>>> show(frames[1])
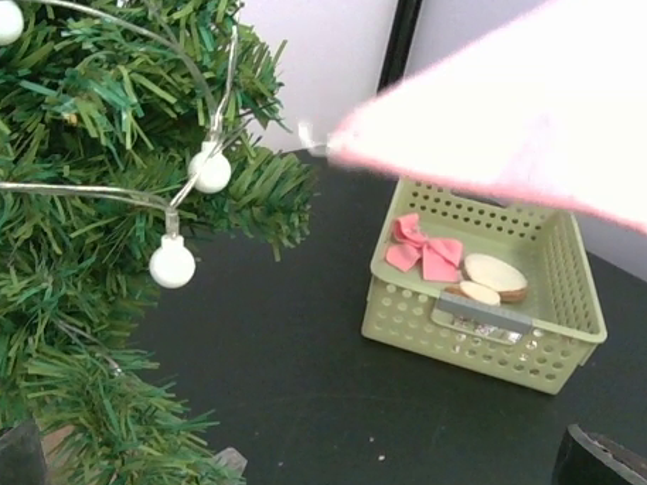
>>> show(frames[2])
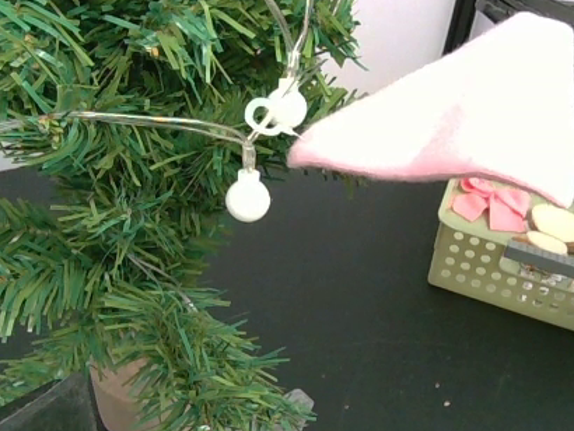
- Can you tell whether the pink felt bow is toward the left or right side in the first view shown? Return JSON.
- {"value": "right"}
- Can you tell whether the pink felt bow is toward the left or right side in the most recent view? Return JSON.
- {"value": "right"}
